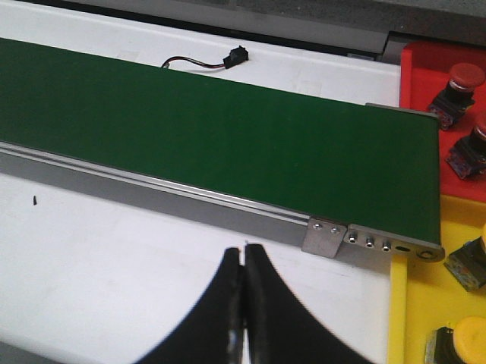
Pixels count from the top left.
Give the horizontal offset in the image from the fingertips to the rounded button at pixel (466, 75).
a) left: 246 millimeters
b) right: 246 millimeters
b
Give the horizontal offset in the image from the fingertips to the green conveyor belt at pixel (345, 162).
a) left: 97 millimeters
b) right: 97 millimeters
b
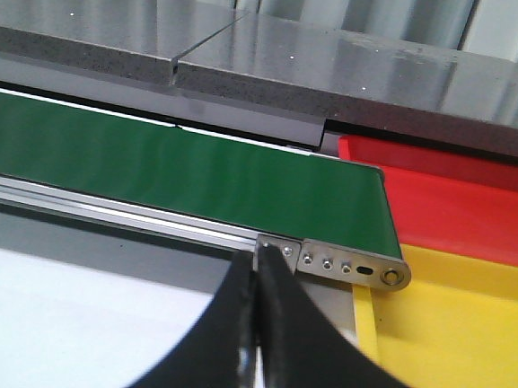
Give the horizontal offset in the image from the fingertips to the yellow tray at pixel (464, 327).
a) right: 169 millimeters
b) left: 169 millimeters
a
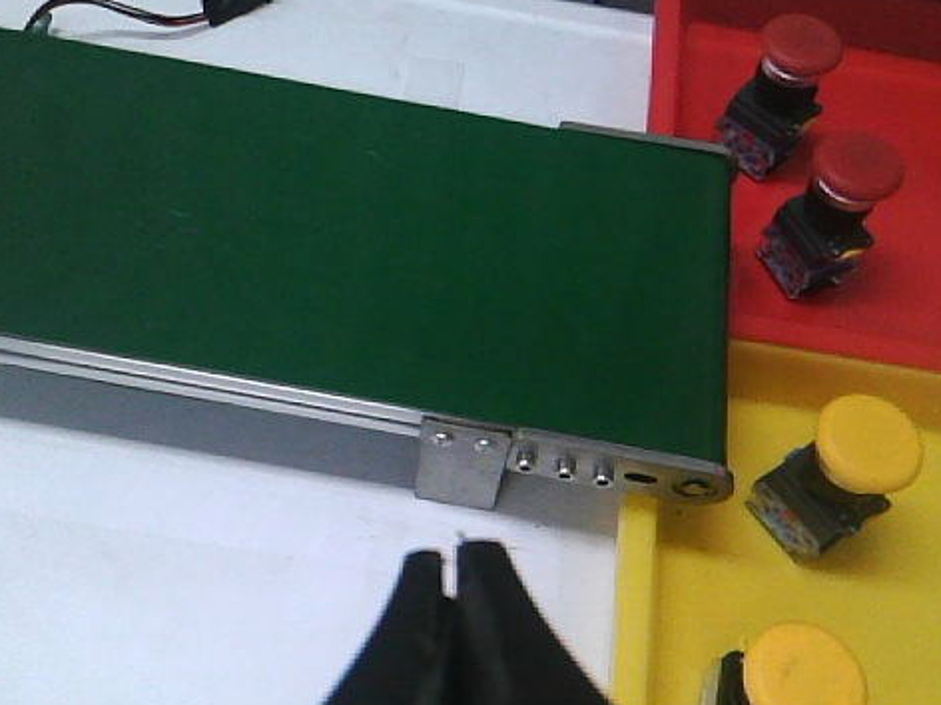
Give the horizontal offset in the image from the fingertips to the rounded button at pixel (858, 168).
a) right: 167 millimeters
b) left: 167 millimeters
a
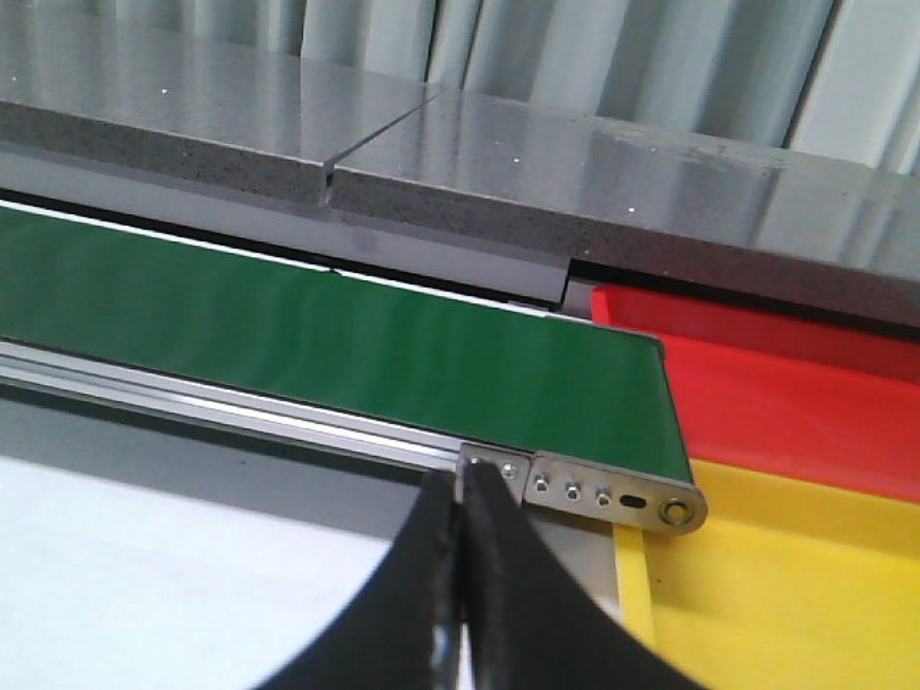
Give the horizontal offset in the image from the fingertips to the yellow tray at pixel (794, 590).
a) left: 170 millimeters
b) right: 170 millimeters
b
